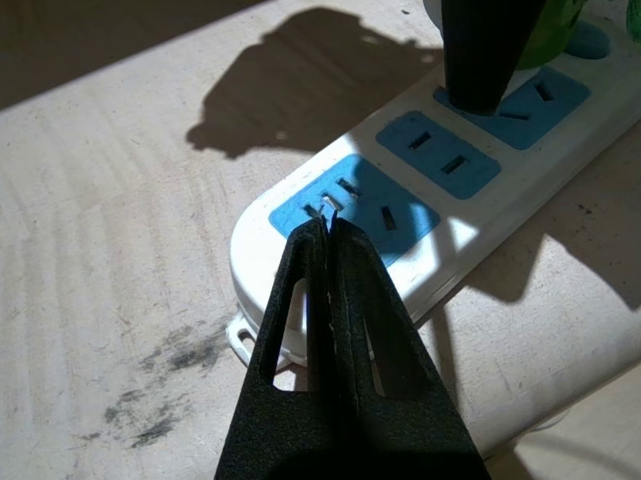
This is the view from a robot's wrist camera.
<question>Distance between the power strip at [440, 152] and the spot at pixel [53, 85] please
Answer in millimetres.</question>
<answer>Roughly 197 mm</answer>
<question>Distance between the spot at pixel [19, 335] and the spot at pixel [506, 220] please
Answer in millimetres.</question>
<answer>Roughly 164 mm</answer>
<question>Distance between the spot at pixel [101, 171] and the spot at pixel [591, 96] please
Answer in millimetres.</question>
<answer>Roughly 184 mm</answer>
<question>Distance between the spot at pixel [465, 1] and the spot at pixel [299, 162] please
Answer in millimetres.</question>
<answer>Roughly 102 mm</answer>
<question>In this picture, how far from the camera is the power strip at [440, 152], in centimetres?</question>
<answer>Roughly 16 cm</answer>
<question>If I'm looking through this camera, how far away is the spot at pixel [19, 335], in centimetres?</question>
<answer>Roughly 17 cm</answer>
